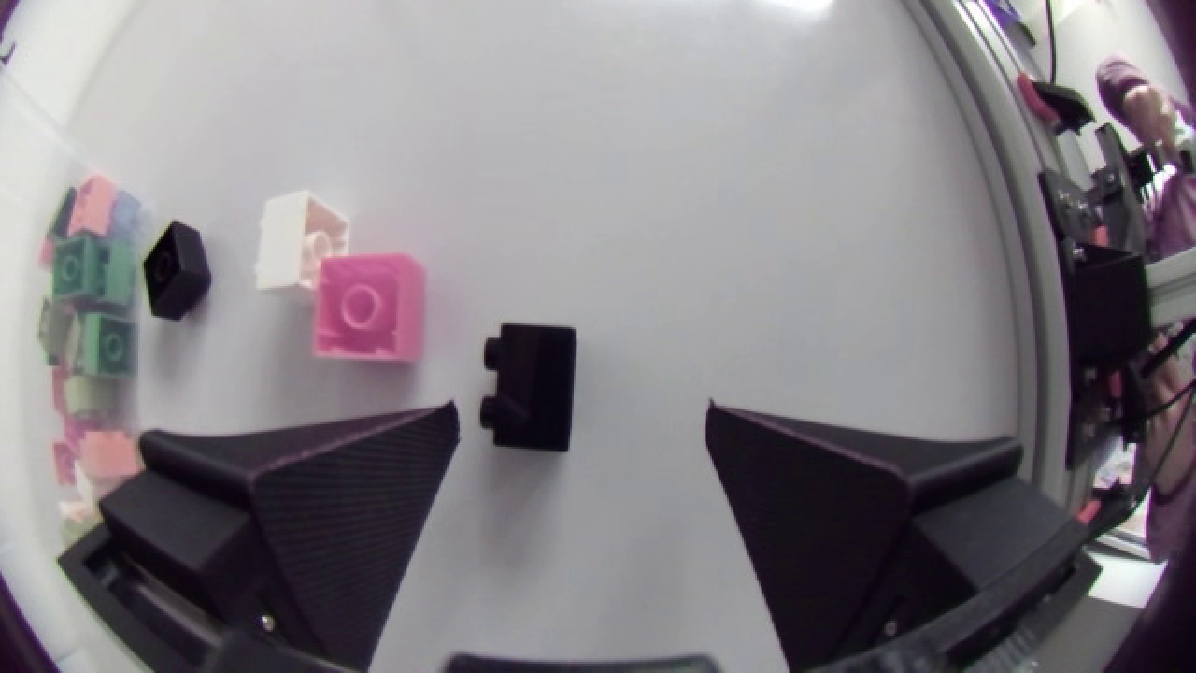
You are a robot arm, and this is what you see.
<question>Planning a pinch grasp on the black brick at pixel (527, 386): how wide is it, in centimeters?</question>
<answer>1.9 cm.</answer>
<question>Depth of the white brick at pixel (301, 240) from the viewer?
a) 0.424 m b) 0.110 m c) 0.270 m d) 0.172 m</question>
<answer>b</answer>
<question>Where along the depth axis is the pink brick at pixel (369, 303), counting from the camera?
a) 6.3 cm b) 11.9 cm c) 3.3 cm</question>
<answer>b</answer>
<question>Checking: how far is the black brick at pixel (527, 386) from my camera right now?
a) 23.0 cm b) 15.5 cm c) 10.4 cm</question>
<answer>c</answer>
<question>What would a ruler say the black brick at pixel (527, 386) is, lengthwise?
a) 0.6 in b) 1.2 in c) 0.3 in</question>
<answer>b</answer>
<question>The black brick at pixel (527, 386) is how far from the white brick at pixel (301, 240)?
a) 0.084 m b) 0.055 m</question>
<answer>a</answer>
